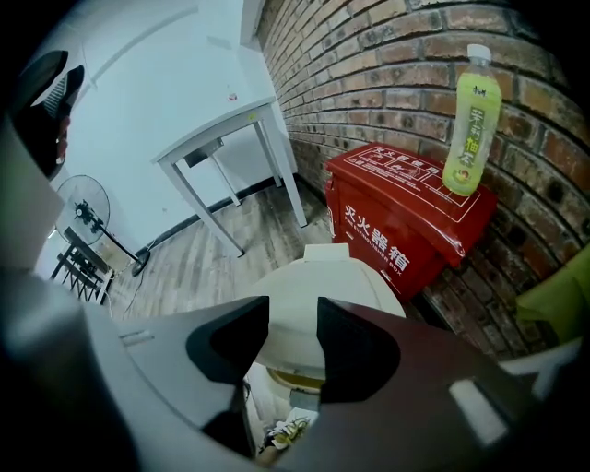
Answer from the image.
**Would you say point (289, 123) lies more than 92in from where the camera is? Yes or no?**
No.

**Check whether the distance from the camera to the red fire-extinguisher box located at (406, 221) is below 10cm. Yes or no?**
No.

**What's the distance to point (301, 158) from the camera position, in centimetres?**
108.5

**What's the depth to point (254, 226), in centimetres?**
109.5

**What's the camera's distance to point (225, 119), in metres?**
0.420

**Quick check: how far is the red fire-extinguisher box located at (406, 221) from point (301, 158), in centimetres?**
108.9

